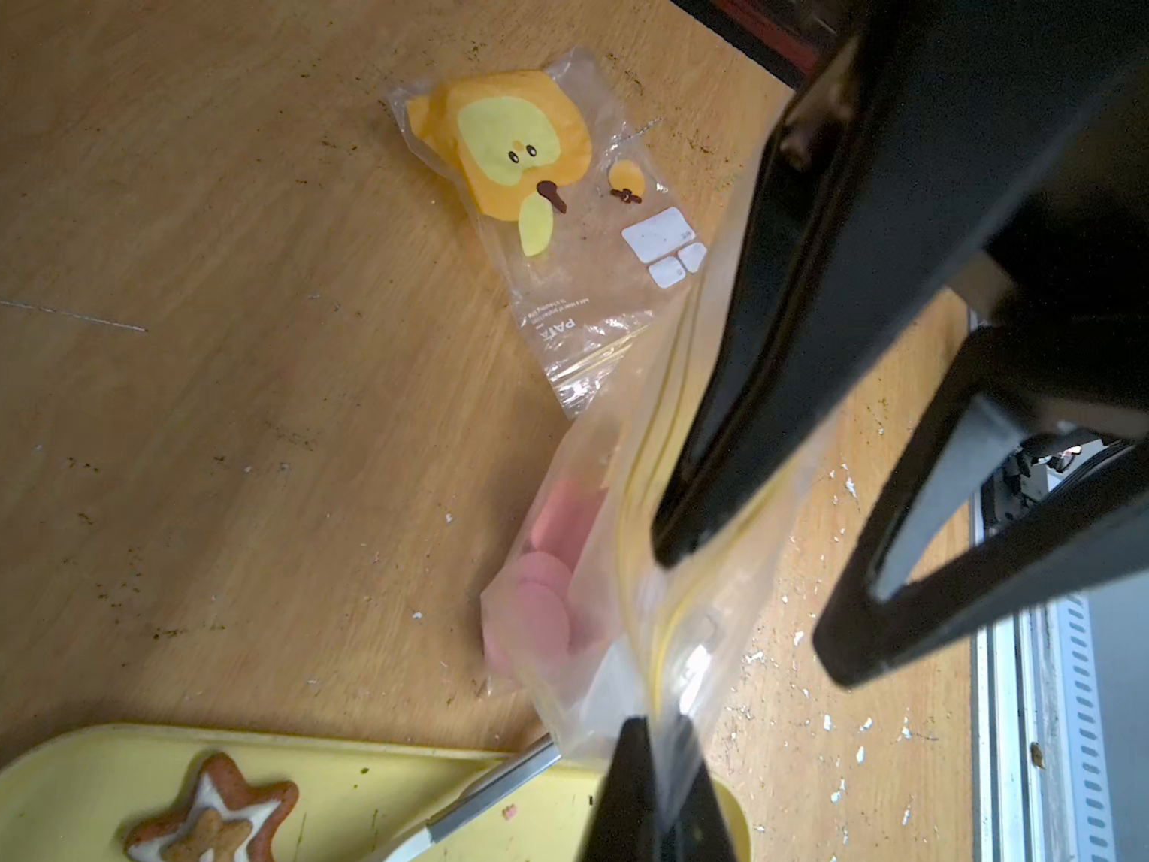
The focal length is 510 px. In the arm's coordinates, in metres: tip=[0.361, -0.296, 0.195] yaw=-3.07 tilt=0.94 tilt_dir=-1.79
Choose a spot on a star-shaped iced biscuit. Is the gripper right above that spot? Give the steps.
Star-shaped iced biscuit: at (212, 828)
Where the gripper would land: (516, 713)
Offset right in the image ≈ -0.110 m
Offset up in the image ≈ -0.034 m
Image right, in the arm's axes = (cos(yaw), sin(yaw)) = (cos(-3.07), sin(-3.07)) = (-0.997, -0.072)
Image up, in the arm's axes = (-sin(yaw), cos(yaw)) = (0.072, -0.997)
Move = offset right × image right + offset up × image up = -0.110 × (-0.997, -0.072) + (-0.034) × (0.072, -0.997) = (0.107, 0.042) m
Target = tip + move = (0.361, -0.296) + (0.107, 0.042) = (0.468, -0.254) m
Length of the move = √(0.107² + 0.042²) = 0.115 m
Lined up (within 0.02 m)? 0.115 ≥ 0.02, so no
